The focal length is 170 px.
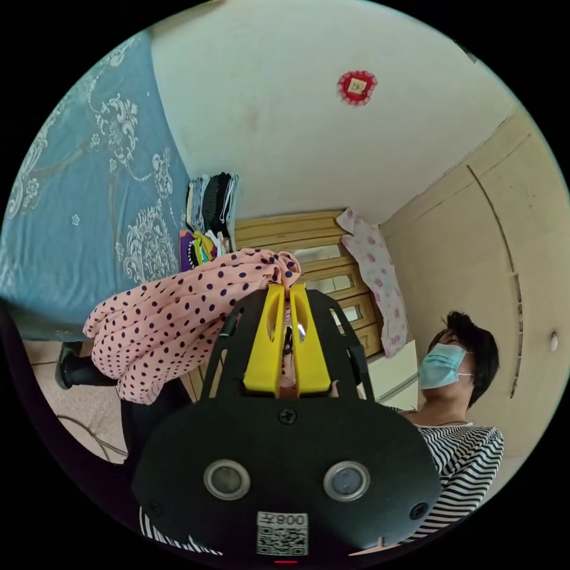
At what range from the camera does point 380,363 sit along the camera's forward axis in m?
2.380

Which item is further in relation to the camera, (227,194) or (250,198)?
(250,198)

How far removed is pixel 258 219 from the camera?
2465mm

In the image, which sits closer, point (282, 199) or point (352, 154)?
point (352, 154)

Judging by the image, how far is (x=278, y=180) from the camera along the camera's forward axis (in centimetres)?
179.9

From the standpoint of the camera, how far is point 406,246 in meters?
3.336

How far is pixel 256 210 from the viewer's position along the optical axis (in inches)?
92.09

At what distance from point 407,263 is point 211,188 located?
13.984 ft

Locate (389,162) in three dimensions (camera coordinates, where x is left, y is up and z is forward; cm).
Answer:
(-142.6, 176.6, 162.2)

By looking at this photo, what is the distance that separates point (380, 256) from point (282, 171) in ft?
7.119

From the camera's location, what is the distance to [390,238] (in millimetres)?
3729

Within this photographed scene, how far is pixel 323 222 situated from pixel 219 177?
1.812m

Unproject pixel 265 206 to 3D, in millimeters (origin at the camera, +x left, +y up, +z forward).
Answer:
(317, 1260, 2297)

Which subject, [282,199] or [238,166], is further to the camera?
[282,199]

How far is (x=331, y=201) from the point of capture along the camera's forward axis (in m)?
2.505

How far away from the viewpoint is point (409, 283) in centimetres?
348.1

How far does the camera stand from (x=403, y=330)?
2531 millimetres

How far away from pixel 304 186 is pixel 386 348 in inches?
110.98

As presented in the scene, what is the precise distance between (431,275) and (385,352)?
2.115 metres

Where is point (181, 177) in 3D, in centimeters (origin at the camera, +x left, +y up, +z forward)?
(93.5, 100.9, 110.2)

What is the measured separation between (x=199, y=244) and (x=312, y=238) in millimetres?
1861
